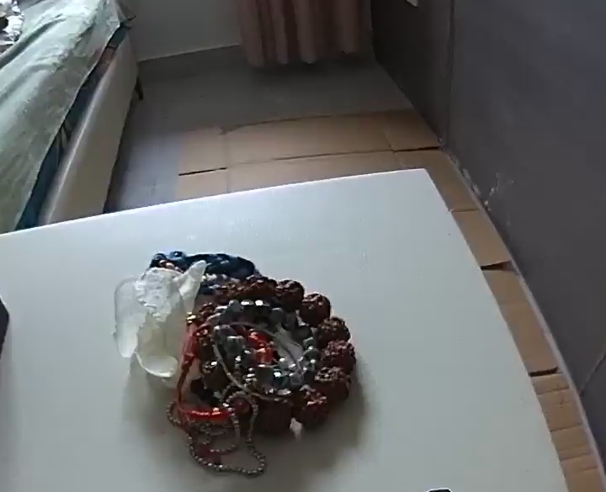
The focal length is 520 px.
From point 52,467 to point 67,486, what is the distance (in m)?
0.016

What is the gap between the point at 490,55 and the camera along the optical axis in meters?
0.960

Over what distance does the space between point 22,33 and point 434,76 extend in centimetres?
102.5

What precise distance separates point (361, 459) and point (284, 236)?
0.578 ft

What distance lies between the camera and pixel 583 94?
2.221ft

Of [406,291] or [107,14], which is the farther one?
[107,14]

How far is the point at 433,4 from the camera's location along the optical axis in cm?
117.8

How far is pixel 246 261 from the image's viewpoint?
0.333 meters

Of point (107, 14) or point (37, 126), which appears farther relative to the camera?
point (107, 14)

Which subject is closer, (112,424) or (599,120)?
(112,424)

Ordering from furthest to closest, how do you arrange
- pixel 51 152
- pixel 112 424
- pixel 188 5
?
pixel 188 5 > pixel 51 152 > pixel 112 424

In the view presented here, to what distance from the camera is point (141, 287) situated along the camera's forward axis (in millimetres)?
275

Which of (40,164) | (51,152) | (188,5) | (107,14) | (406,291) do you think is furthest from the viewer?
(188,5)

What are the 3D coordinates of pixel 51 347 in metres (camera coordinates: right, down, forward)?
(-0.160, 0.062, 0.300)

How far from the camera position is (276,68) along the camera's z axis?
70.61 inches

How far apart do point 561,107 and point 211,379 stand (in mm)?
747

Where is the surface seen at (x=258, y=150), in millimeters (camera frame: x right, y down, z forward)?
(-110, -256, 1370)

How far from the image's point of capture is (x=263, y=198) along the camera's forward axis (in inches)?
15.94

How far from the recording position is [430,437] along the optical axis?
0.242m

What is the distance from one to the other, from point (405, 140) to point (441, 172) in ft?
0.582

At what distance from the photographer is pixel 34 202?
710 millimetres

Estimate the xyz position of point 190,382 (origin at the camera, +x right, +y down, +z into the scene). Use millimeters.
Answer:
(-57, 69, 253)

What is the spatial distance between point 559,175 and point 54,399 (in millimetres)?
808
